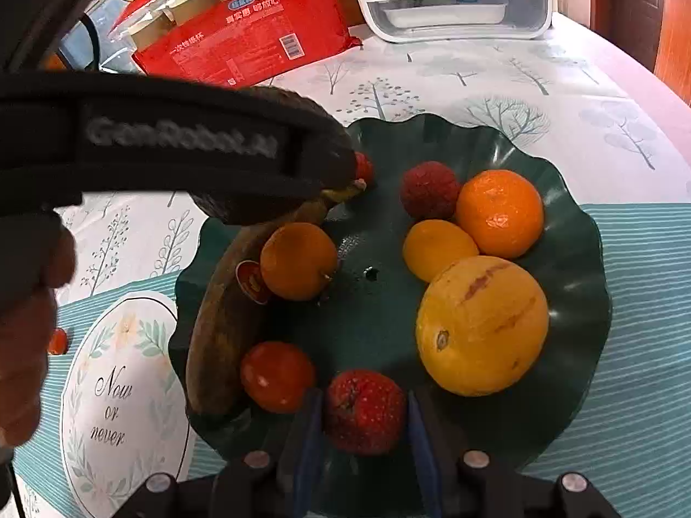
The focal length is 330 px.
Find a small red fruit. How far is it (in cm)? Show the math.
Pixel: (364, 415)
Edge pixels: (325, 408), (405, 415)
Apparent size = sqrt((405 - 325)**2 + (415 - 408)**2) = 80 px
Physical size ~ 2.8 cm
Depth = focal length * physical size / apparent size = 330 * 2.8 / 80 = 11.5 cm
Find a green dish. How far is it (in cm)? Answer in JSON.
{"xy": [362, 323], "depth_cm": 16.7}
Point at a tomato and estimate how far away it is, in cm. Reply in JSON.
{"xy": [277, 373], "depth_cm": 14.2}
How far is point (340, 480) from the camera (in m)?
0.12
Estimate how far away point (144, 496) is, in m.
0.06
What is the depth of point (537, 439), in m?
0.11
